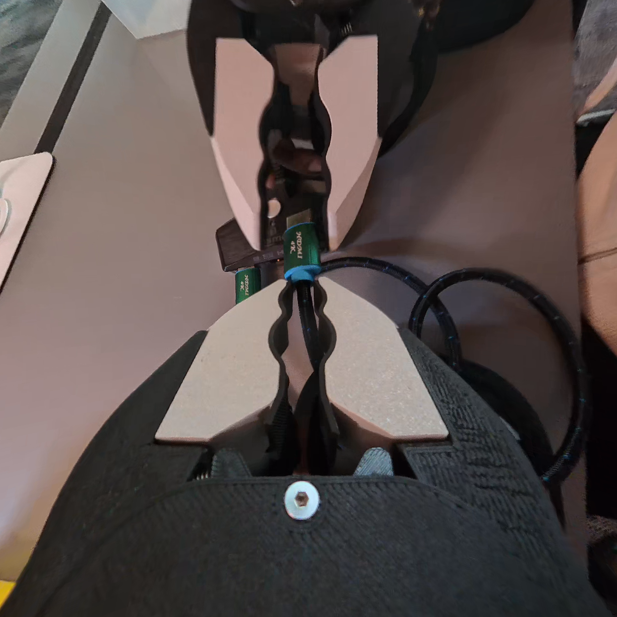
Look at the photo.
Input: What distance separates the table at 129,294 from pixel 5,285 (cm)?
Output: Roughly 21.4 cm
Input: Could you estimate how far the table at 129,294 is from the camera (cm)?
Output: Roughly 26.3 cm
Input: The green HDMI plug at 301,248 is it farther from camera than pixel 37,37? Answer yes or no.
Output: No
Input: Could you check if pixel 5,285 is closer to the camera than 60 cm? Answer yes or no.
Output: Yes
